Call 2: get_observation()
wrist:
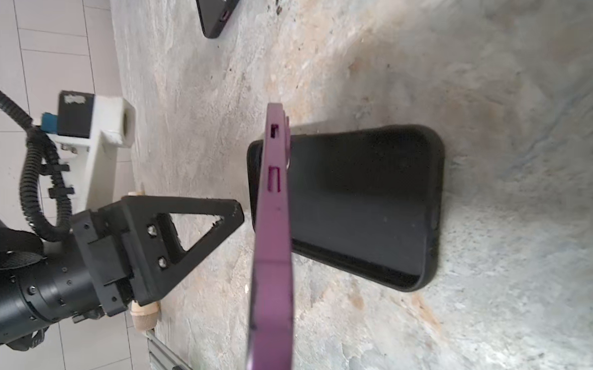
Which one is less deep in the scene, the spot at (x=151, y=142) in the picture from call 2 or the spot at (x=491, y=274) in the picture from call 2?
the spot at (x=491, y=274) in the picture from call 2

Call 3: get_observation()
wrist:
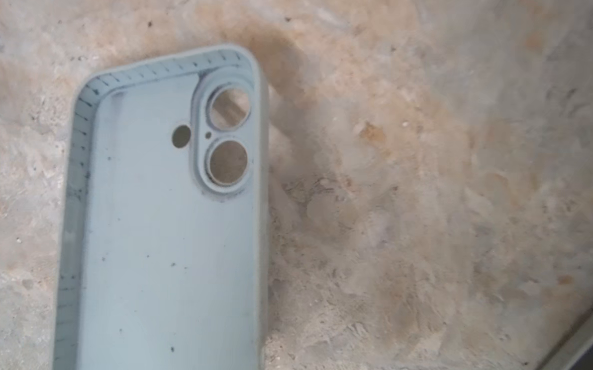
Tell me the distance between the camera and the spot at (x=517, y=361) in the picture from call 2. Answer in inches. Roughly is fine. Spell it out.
five inches

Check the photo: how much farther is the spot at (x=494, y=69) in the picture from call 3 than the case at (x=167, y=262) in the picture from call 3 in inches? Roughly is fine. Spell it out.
one inch

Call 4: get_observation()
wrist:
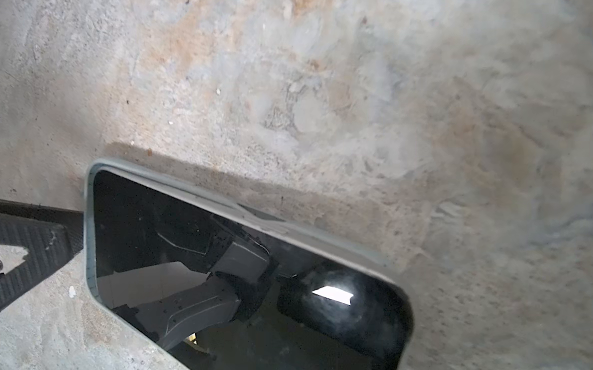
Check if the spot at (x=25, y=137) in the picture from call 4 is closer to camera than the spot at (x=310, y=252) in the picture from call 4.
no

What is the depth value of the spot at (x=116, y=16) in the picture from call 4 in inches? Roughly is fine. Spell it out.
six inches

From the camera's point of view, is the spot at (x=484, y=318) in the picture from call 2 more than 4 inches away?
yes

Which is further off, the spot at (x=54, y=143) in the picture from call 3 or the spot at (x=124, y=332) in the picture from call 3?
the spot at (x=54, y=143) in the picture from call 3

